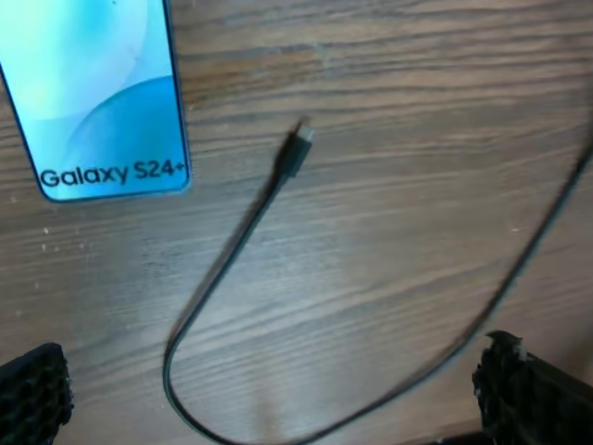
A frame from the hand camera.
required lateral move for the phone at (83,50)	Left.
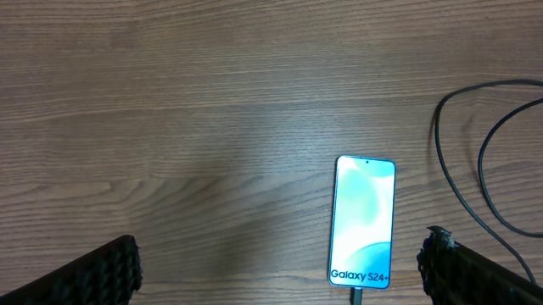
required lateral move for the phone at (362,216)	Right.
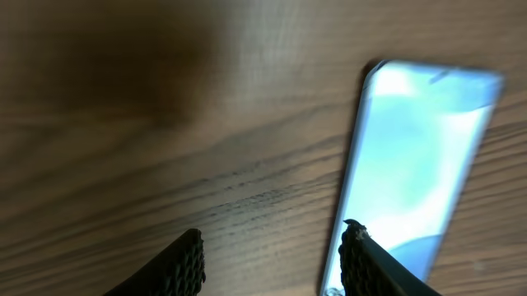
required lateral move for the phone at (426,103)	Right.
